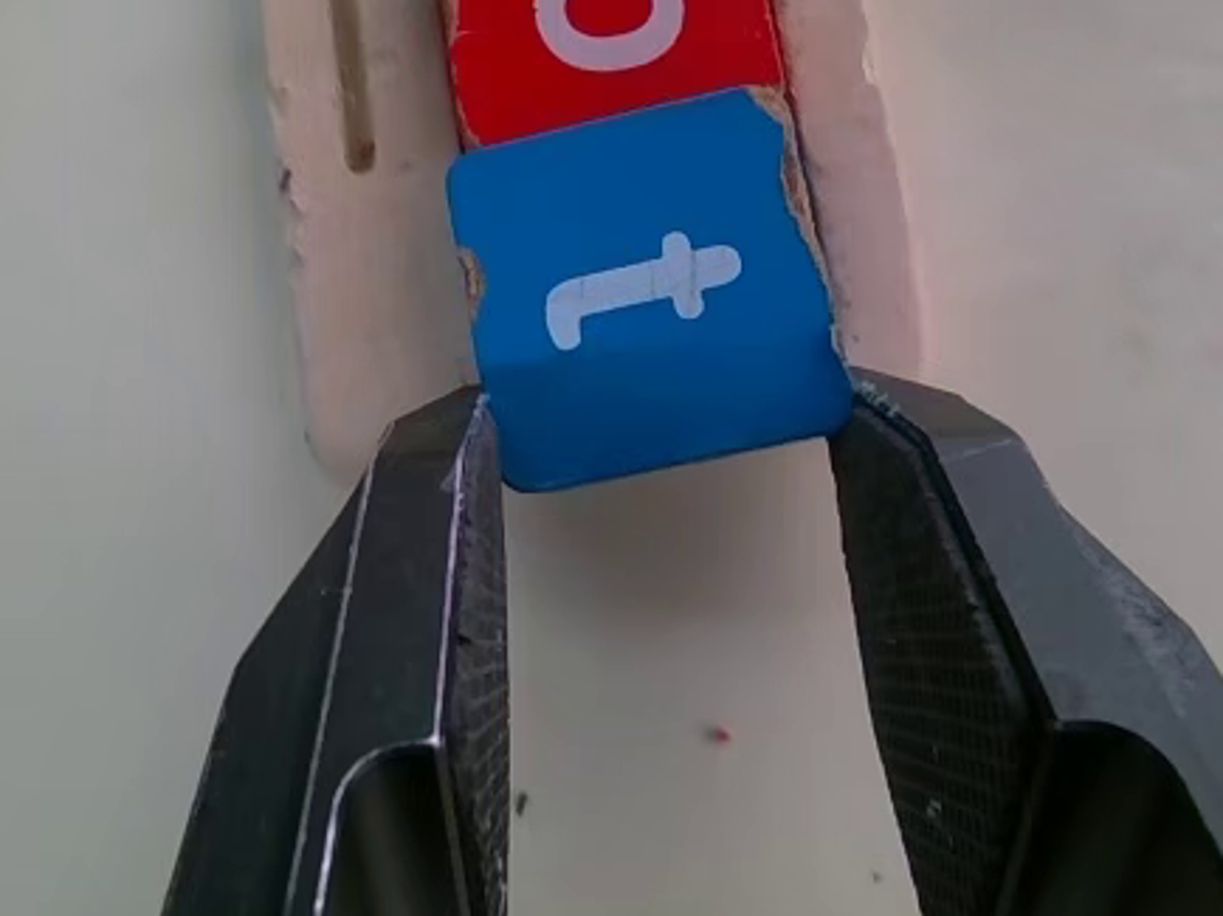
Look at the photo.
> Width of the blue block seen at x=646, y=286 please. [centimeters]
2.9 cm, roughly.
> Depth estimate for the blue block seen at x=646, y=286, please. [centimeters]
Around 9.3 cm.
